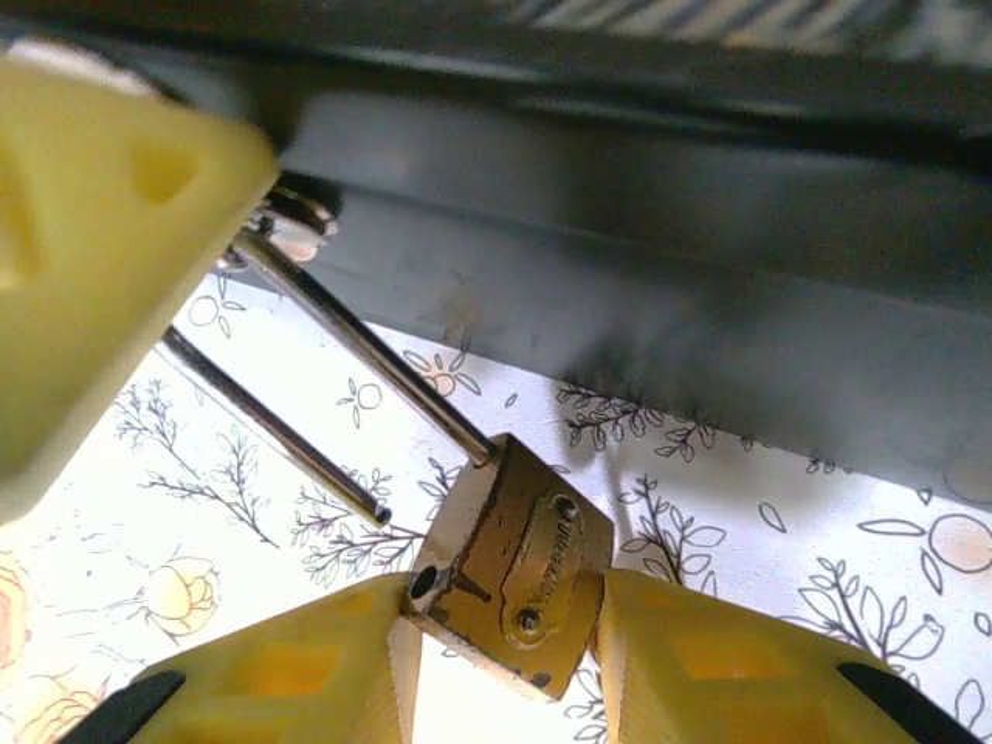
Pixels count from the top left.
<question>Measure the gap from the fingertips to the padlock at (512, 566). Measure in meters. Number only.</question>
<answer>0.015</answer>
